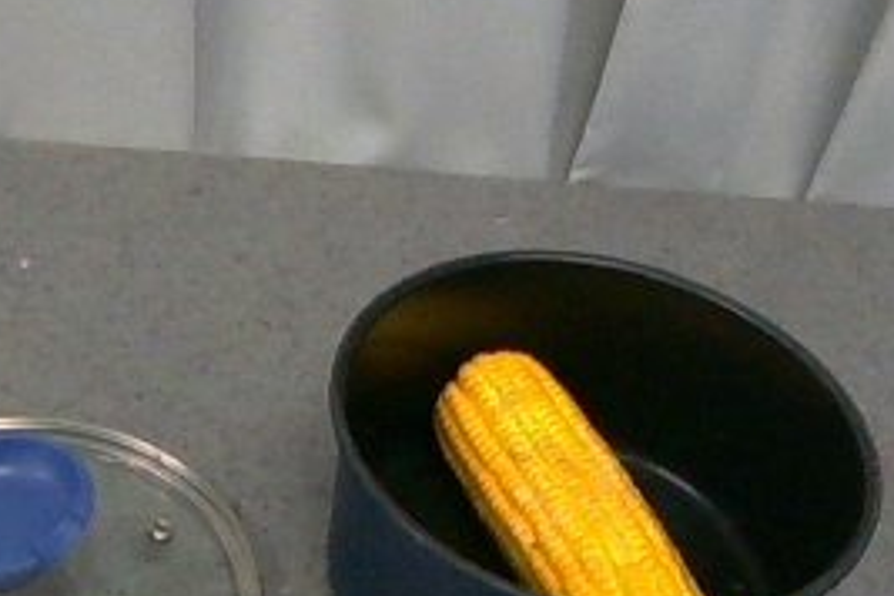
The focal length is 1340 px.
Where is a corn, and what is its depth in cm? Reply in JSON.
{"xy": [560, 507], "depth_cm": 42.0}
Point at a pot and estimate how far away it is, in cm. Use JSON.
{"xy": [748, 450], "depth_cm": 46.9}
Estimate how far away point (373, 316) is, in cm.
45.0
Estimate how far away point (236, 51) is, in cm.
68.5
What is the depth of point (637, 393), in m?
0.498
